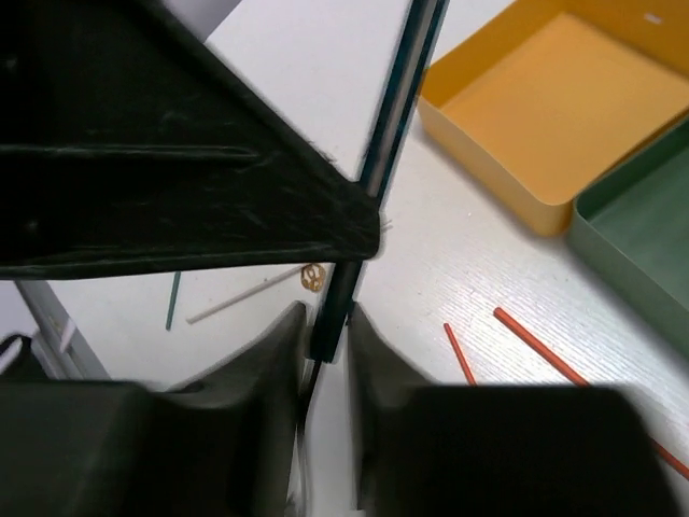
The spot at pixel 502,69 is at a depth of 0.424 m.
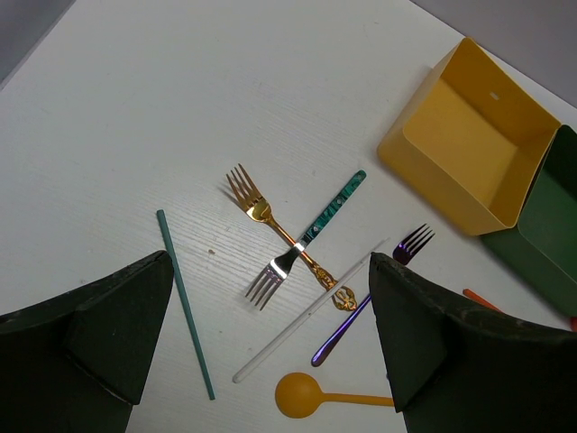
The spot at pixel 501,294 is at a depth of 0.461 m.
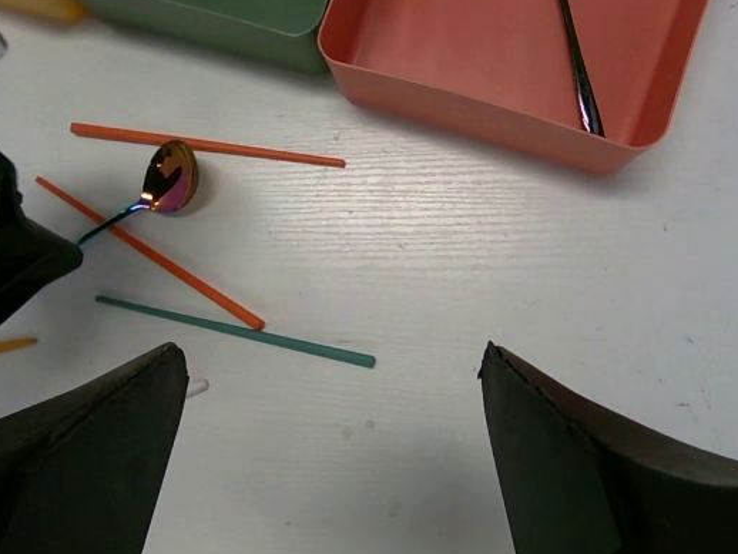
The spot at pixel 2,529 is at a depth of 0.070 m.
